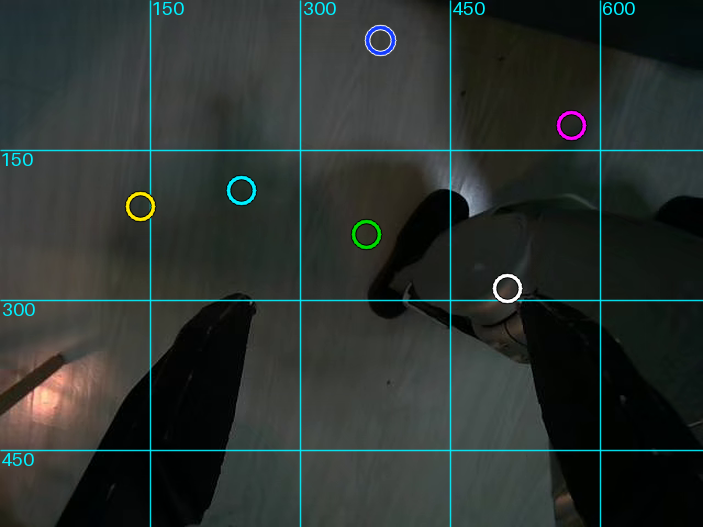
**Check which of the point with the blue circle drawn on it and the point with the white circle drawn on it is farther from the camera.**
point with the blue circle drawn on it

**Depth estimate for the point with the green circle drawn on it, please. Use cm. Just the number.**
56.6

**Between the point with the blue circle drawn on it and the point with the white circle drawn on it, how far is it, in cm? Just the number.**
39.8

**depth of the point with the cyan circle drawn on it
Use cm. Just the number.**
56.3

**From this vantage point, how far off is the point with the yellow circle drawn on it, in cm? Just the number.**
57.3

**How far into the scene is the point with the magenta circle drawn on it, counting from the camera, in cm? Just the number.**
53.7

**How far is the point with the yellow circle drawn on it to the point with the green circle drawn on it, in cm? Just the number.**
29.0

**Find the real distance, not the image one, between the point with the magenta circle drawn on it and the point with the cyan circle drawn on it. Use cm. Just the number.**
41.1

